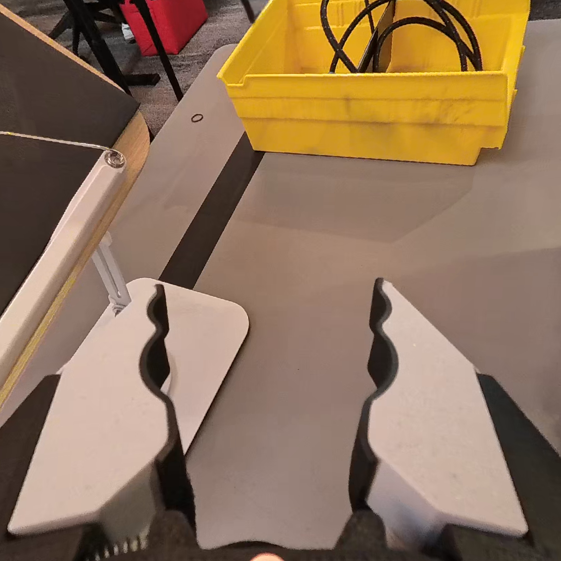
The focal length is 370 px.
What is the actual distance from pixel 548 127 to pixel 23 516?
538mm

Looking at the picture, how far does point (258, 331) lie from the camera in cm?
35.4

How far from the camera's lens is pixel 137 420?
7.3 cm

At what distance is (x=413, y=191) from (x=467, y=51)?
205 mm

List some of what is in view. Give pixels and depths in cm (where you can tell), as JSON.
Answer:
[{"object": "cables", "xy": [402, 21]}, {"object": "grey desk", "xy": [451, 261], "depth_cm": 35.7}, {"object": "stand", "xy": [201, 324], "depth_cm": 36.7}, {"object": "yellow bin", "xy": [370, 117], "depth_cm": 40.9}]

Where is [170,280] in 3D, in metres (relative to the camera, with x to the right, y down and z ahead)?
(-0.122, 0.003, 0.414)

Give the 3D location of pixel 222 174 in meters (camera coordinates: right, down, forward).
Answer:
(-0.076, -0.132, 0.503)

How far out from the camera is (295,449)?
28.4cm

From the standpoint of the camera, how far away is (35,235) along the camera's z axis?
213mm

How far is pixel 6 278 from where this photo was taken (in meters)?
0.196

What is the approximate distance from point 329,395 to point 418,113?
0.284 metres

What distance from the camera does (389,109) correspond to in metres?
0.393

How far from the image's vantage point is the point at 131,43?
2.648m

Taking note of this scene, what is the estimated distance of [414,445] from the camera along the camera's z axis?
6.9 cm
